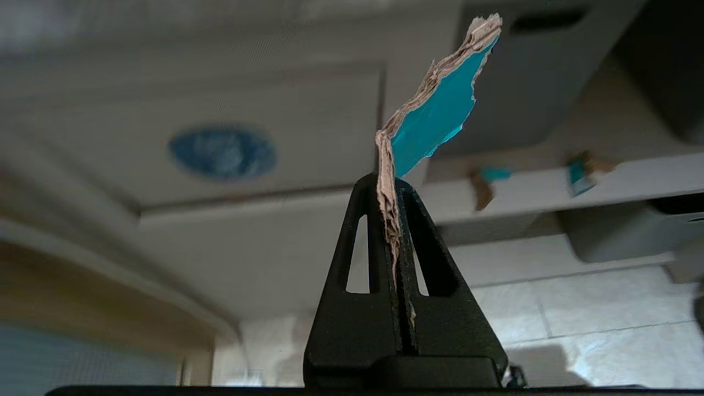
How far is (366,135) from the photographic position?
0.35 metres

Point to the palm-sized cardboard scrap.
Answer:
(434, 108)

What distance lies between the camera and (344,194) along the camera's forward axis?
442mm

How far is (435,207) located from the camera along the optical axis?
582mm

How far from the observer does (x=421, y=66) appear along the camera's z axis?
27.4 centimetres
